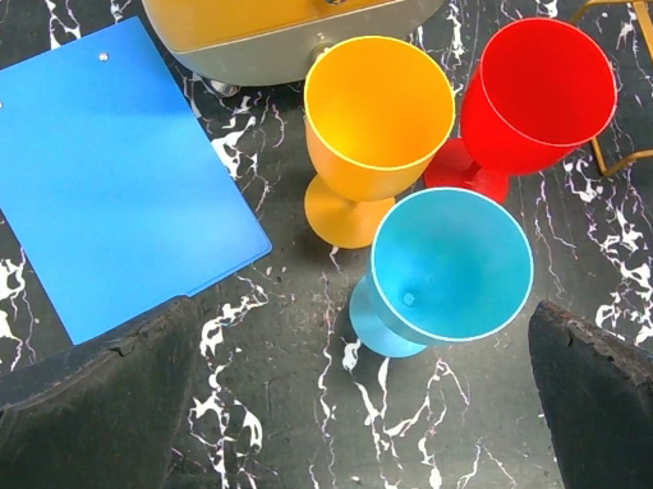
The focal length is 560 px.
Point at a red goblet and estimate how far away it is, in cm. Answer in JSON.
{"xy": [541, 98], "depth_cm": 37.6}
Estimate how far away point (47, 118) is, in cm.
42.9
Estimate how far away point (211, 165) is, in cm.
44.6
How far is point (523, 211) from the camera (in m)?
0.479
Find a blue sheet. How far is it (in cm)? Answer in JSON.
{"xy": [127, 211], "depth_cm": 42.7}
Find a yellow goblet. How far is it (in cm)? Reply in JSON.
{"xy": [378, 90], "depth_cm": 34.7}
